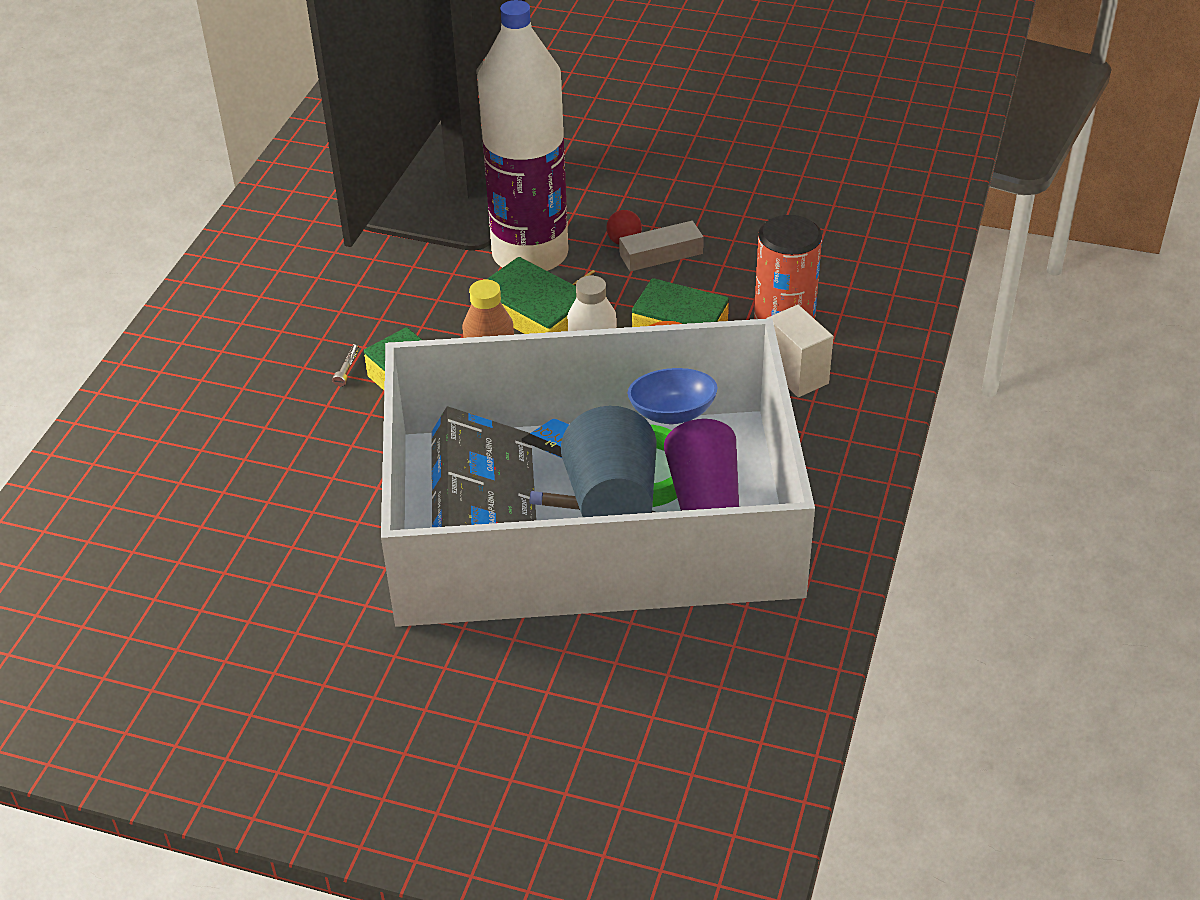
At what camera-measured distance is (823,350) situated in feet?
5.79

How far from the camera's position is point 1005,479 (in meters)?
2.89

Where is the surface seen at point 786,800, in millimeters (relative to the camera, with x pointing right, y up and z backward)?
(155, -292, -1436)

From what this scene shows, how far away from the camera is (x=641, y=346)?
5.574ft

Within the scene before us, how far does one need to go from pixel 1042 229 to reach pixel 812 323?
68.04 inches

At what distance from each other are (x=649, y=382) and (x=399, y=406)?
9.78 inches

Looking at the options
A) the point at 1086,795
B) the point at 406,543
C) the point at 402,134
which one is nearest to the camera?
the point at 406,543

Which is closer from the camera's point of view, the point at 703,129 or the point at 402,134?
the point at 402,134

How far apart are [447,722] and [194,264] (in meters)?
0.73

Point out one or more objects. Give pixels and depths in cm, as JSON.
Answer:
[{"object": "box", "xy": [803, 350], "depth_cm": 174.5}]

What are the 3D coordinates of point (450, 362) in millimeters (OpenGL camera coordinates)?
(-147, 86, -1695)

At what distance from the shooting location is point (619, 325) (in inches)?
73.97

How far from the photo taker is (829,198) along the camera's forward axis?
2.04m

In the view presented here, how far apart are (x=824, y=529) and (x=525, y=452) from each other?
11.78 inches

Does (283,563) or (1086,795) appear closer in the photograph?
(283,563)

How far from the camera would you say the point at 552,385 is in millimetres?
1726

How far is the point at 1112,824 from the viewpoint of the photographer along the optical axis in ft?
7.88

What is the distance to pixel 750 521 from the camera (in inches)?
59.69
